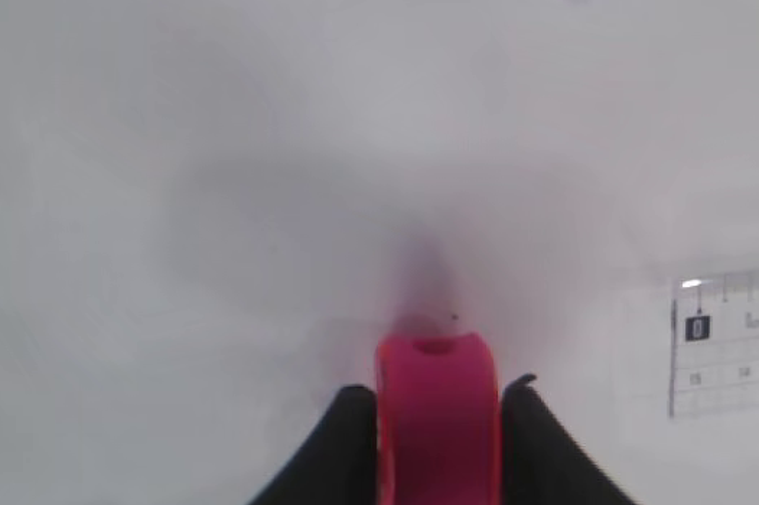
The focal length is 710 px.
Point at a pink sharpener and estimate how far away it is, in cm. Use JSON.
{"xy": [439, 383], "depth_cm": 10.8}
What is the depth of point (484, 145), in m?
0.129
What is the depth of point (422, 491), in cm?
10.5
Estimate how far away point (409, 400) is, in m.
0.106
